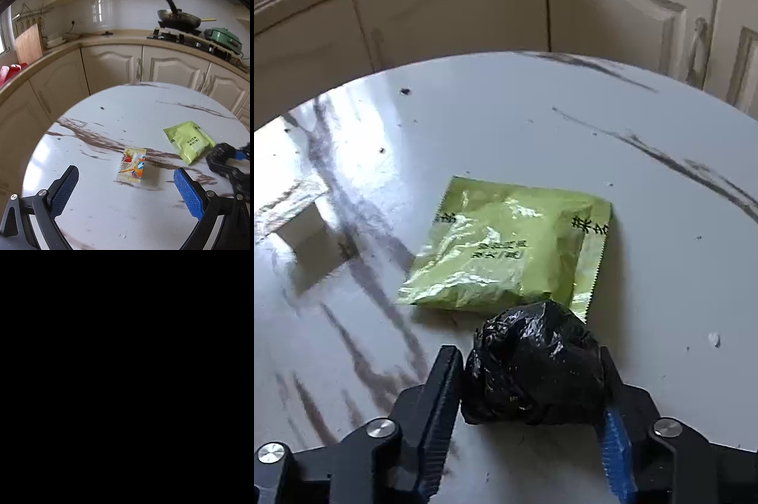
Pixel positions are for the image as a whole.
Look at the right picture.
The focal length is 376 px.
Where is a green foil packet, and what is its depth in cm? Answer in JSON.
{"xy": [510, 252], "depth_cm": 14.8}
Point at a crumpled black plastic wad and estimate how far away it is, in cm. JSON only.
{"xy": [532, 366], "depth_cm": 9.8}
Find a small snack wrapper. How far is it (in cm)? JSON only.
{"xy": [293, 212], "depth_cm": 16.1}
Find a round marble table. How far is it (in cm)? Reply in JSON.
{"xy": [736, 419], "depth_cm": 10.9}
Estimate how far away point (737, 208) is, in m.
0.17
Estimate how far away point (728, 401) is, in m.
0.11
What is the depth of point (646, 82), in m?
0.25
